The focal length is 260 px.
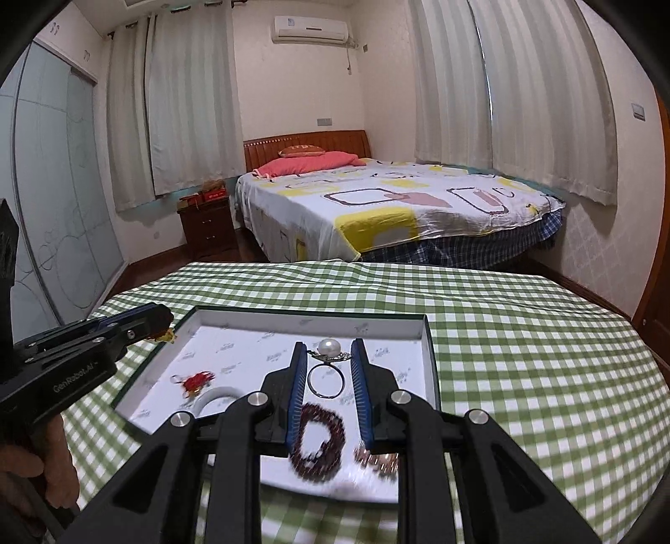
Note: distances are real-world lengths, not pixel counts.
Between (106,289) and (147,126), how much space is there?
149.8 cm

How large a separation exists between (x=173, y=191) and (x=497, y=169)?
103.96 inches

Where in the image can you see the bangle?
[218,396]

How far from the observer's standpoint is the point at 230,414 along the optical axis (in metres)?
0.066

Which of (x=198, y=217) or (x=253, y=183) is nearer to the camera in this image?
(x=253, y=183)

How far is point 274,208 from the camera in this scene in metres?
0.994

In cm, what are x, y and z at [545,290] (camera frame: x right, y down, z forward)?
(43.4, 0.8, 37.5)

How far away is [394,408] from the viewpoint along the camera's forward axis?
0.231 ft

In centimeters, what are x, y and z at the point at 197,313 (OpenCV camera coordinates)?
(-20.1, 4.1, 35.9)

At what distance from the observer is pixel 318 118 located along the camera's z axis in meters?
2.325

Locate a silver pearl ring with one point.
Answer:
(327,370)

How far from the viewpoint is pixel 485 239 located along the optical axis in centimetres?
74.5

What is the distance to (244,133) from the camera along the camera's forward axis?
6.890 ft

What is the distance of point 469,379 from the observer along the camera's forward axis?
0.235 m

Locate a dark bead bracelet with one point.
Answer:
(320, 444)

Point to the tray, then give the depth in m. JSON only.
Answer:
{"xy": [431, 360], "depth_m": 0.231}

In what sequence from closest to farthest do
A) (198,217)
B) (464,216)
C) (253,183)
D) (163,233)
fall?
(464,216)
(253,183)
(198,217)
(163,233)

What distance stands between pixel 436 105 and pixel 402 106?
0.494 metres

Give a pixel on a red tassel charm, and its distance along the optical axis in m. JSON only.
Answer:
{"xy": [195, 382], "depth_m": 0.252}

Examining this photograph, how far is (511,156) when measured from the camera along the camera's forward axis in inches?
44.88

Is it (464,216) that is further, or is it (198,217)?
(198,217)

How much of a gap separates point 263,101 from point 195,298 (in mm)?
2483
